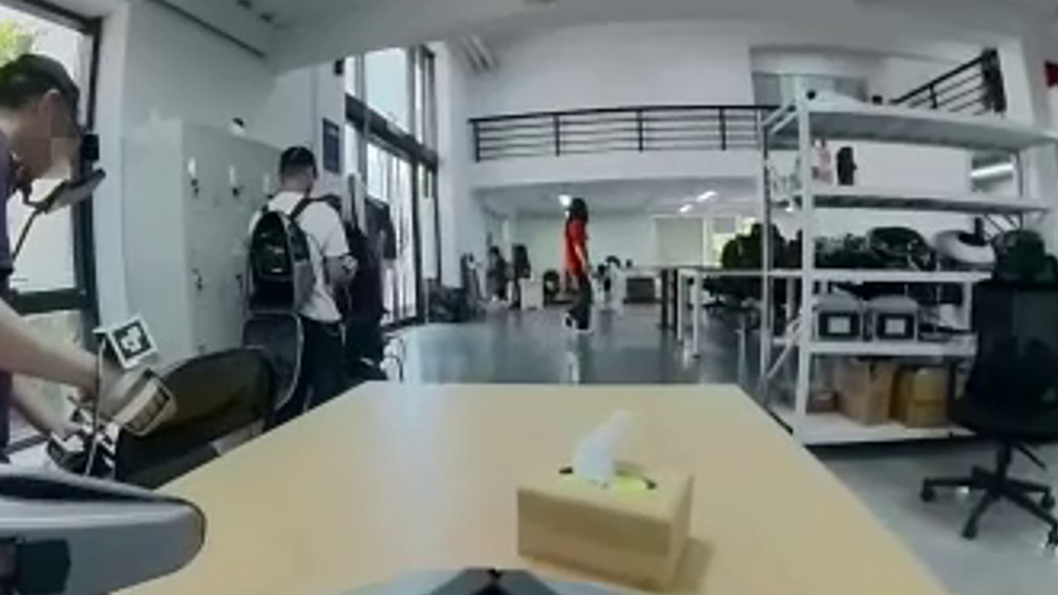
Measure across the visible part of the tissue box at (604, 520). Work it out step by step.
True span ≈ 15.9 cm
Edges: (519, 505), (686, 535)
Span in pixels = √((686 − 519)² + (535 − 505)²) = 170 px
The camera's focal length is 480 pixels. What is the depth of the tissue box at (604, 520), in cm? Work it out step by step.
Distance from the camera = focal length × true span ÷ span in pixels = 480 × 15.9 ÷ 170 = 44.9 cm
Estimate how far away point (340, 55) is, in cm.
278.1
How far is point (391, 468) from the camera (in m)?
0.735
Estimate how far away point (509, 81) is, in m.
4.898
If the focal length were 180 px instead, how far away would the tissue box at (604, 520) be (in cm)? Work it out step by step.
Distance from the camera = focal length × true span ÷ span in pixels = 180 × 15.9 ÷ 170 = 16.8 cm
